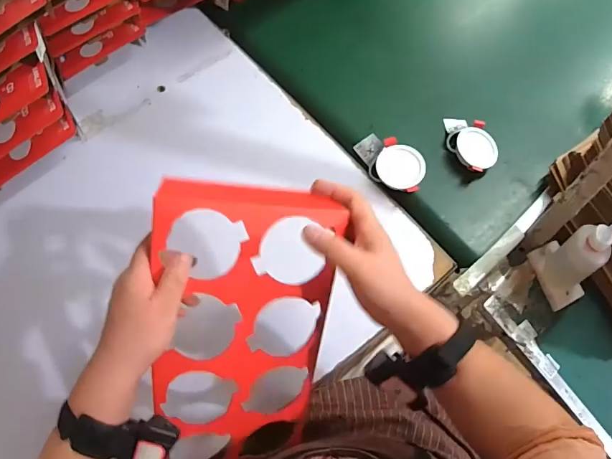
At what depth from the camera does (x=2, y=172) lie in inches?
23.75

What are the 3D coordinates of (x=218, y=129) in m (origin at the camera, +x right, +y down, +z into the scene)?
(-0.142, -0.159, 0.686)

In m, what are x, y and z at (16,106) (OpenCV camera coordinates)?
(-0.421, -0.164, 0.520)

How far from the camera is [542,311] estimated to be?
584 millimetres

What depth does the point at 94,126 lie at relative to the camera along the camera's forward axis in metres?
0.711

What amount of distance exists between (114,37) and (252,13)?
0.280m

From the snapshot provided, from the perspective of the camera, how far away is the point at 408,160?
0.644 meters

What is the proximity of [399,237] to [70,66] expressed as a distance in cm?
65.8

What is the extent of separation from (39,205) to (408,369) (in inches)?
23.86

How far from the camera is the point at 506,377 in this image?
35.0 centimetres

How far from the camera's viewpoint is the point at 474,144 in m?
0.656

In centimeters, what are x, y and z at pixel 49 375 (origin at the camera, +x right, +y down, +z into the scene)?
(-36.2, 21.5, 52.6)

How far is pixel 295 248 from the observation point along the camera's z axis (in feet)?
1.291

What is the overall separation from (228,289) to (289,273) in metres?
0.057

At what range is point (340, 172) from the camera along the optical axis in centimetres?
65.8

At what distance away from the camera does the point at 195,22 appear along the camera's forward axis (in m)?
0.794
